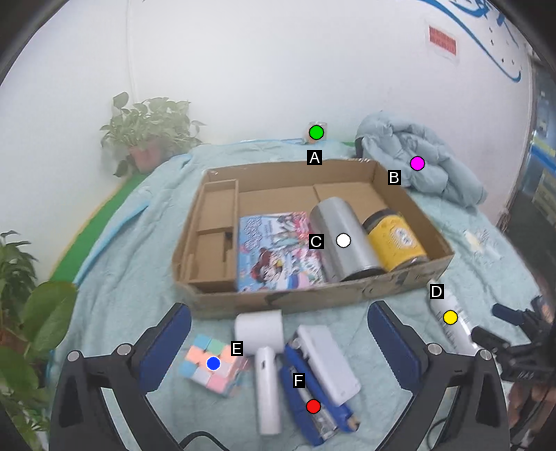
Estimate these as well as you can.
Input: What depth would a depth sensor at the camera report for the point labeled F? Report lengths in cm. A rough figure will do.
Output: roughly 18 cm
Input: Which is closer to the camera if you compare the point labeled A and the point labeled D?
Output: the point labeled D
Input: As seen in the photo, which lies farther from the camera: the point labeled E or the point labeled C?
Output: the point labeled C
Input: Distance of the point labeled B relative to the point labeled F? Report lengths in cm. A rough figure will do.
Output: roughly 66 cm
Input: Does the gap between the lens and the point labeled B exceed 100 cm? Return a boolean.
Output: false
